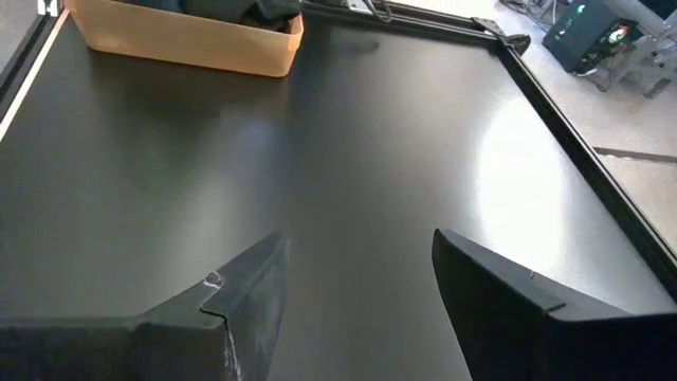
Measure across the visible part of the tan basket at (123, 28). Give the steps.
Physical span ~ 23.7 cm
Opposite edges: (79, 29), (297, 47)
Apparent span = sqrt((297 - 79)**2 + (47 - 29)**2) = 219 px
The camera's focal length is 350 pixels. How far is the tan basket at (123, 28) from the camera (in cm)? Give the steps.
Depth = focal length * physical span / apparent span = 350 * 23.7 / 219 = 37.9 cm
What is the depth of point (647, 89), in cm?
300.4
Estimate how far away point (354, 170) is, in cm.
39.1
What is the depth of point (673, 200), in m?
2.106
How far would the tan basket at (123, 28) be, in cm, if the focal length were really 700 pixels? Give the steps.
Depth = focal length * physical span / apparent span = 700 * 23.7 / 219 = 75.8 cm
